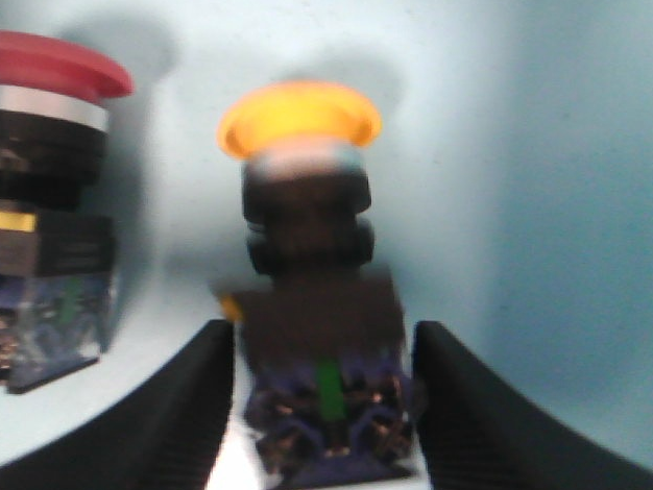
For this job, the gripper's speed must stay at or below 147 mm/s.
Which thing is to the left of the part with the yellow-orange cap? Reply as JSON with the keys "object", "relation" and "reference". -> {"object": "part with a red cap", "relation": "left of", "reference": "part with the yellow-orange cap"}
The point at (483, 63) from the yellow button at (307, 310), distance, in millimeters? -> 94
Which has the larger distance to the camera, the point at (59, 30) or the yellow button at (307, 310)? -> point at (59, 30)
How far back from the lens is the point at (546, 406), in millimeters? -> 146
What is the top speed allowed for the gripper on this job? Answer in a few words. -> 147 mm/s
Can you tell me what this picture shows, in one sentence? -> Two dark button-like parts, one with a red cap and one with a yellow-orange cap, rest on a pale bluish surface, with two black gripper fingers reaching in from the bottom edge.
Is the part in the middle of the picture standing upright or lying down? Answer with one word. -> Lying
